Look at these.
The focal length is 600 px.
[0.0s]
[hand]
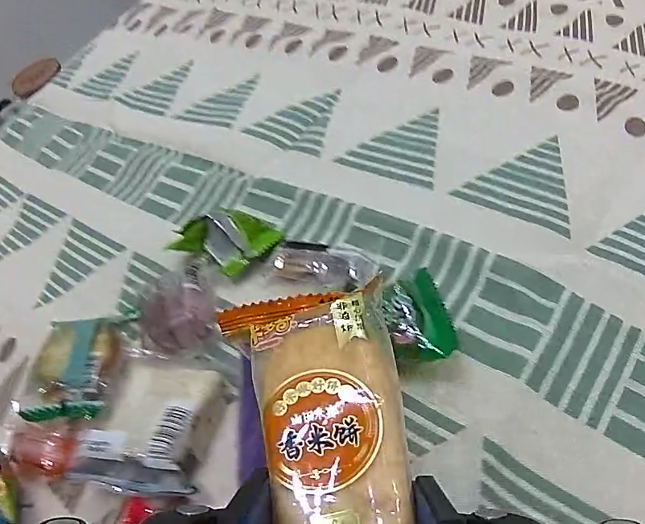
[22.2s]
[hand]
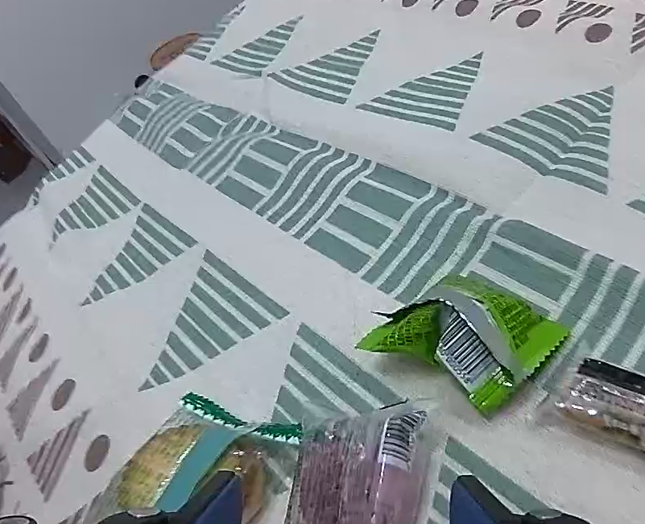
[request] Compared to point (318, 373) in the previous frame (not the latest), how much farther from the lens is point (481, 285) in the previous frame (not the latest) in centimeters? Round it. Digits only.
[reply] 15
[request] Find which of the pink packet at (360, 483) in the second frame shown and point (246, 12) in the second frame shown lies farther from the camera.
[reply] point (246, 12) in the second frame shown
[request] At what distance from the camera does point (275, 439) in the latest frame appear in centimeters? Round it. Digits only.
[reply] 21
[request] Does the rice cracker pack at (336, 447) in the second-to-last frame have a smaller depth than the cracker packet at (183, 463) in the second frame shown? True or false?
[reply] True.
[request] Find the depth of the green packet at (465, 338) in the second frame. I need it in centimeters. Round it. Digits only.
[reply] 18
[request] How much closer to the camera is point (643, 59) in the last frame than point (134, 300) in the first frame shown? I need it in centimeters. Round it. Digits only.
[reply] 10
